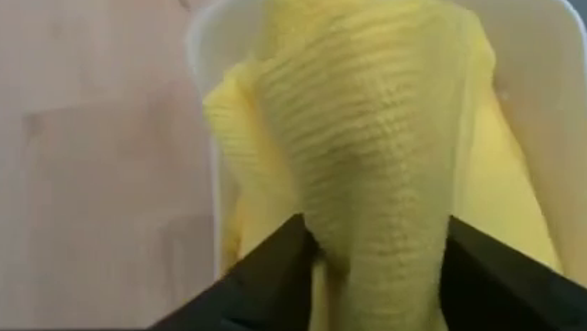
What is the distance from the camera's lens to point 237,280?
7.2cm

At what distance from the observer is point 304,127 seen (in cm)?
9.0

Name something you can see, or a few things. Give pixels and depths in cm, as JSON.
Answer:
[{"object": "yellow towel", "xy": [371, 231], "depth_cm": 8.6}]

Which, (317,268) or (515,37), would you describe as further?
(515,37)

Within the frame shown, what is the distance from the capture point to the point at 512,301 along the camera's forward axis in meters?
0.068

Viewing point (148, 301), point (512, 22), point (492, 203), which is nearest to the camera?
point (492, 203)

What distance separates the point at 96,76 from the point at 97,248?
0.087 m

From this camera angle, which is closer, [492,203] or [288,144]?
[288,144]

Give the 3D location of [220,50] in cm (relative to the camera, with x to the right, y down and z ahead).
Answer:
(-2.6, -4.1, 16.6)

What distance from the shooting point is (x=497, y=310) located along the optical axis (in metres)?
0.072

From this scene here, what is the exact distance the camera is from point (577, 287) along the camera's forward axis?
0.068 metres

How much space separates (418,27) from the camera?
0.279 feet

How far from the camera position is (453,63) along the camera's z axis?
0.090 metres

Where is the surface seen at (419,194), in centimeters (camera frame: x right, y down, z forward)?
(2.4, 0.5, 8.5)

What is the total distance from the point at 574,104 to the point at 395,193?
0.108 meters

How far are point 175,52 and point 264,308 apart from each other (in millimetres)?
203

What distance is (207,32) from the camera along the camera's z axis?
6.34 inches

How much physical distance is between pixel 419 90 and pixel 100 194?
193 millimetres
